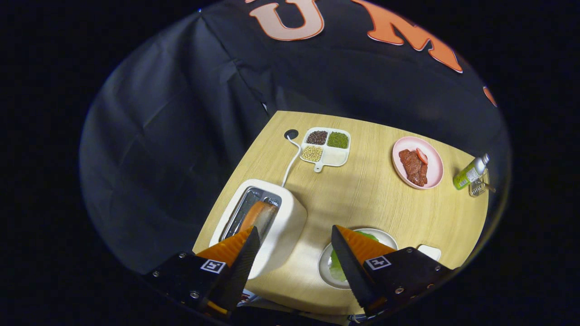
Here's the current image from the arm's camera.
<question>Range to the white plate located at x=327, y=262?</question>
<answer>From where the picture was taken, the white plate located at x=327, y=262 is about 28.4 cm away.</answer>
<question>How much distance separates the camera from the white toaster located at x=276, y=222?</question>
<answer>The camera is separated from the white toaster located at x=276, y=222 by 22.3 cm.</answer>
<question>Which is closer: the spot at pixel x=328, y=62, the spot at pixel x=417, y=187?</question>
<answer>Of the two, the spot at pixel x=328, y=62 and the spot at pixel x=417, y=187, the one nearest the camera is the spot at pixel x=417, y=187.</answer>
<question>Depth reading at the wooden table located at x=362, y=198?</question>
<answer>Relative to the camera, the wooden table located at x=362, y=198 sits at a depth of 36.6 cm.</answer>
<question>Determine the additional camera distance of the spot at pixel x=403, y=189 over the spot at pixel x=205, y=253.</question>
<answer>Seen from the camera, the spot at pixel x=403, y=189 lies further off than the spot at pixel x=205, y=253 by about 26.4 cm.</answer>
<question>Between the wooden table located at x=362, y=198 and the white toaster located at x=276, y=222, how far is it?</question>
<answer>The distance of the white toaster located at x=276, y=222 from the wooden table located at x=362, y=198 is about 25.8 cm.</answer>
